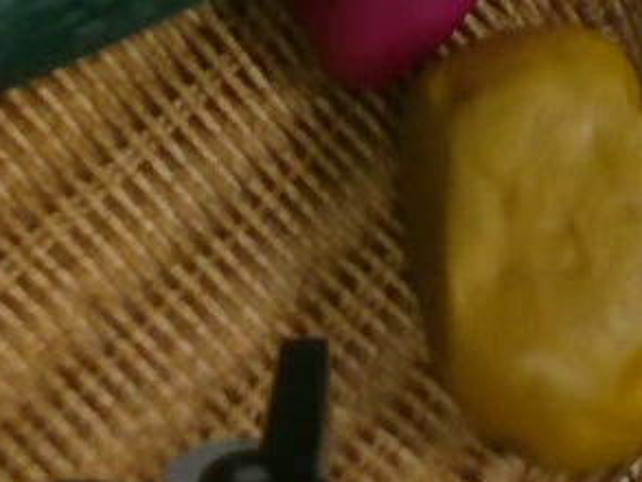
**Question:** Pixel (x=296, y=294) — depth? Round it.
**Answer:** Around 31 centimeters.

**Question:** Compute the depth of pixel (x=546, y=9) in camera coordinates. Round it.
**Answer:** I'd estimate 32 centimeters.

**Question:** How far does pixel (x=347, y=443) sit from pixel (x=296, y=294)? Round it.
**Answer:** Roughly 4 centimeters.

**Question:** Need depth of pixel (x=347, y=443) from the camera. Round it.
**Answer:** Around 30 centimeters.

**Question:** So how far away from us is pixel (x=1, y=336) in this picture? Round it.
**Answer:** It's 29 centimeters away.

